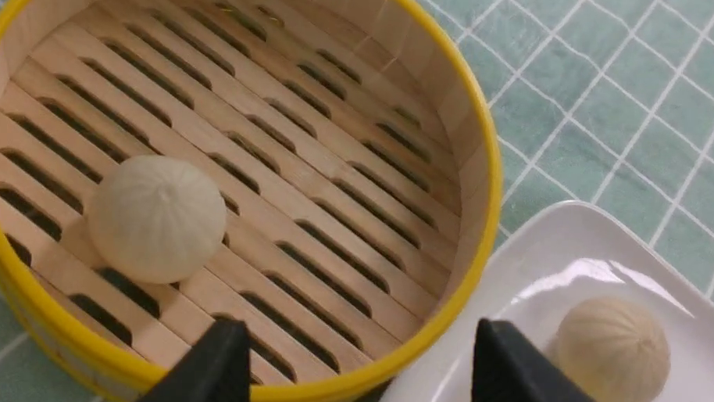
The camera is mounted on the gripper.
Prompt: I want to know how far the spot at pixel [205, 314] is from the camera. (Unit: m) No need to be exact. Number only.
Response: 0.29

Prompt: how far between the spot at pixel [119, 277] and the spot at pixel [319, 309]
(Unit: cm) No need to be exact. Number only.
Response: 9

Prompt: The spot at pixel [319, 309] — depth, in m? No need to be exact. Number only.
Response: 0.31

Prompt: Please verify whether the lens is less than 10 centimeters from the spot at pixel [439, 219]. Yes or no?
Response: No.

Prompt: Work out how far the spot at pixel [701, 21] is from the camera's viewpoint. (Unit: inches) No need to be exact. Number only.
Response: 20

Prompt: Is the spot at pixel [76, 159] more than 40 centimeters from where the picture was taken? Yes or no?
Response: No.

